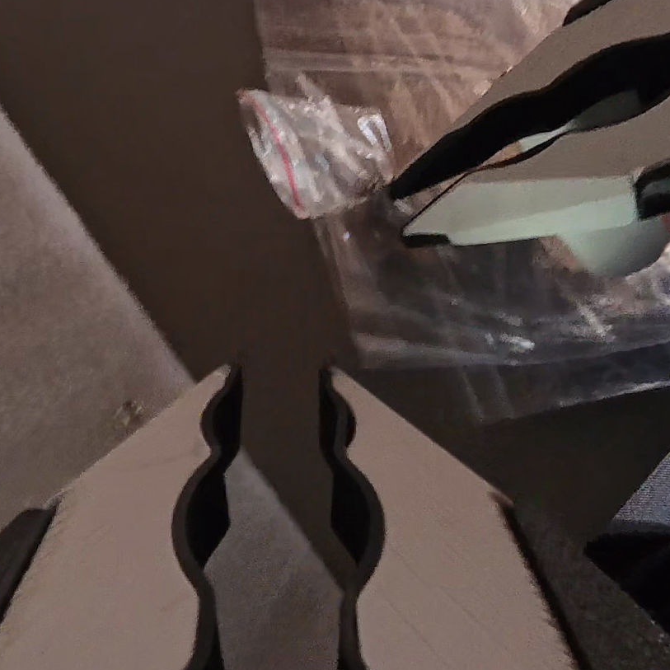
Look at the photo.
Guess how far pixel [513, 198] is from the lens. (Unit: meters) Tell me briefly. In camera coordinates, pixel [513, 198] has a depth of 0.194 m.
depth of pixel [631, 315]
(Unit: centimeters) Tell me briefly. Pixel [631, 315] is at a depth of 24.8 cm.
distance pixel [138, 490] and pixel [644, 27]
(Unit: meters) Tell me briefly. A string stretched from pixel [138, 490] to pixel [644, 27] would measure 0.186 m.
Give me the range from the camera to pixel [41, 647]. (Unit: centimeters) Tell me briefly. Seen from the camera, pixel [41, 647] lies at a depth of 6.6 cm.
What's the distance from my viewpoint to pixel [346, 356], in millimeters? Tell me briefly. Pixel [346, 356] sits 196 mm from the camera.
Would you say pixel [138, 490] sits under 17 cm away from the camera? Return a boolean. true
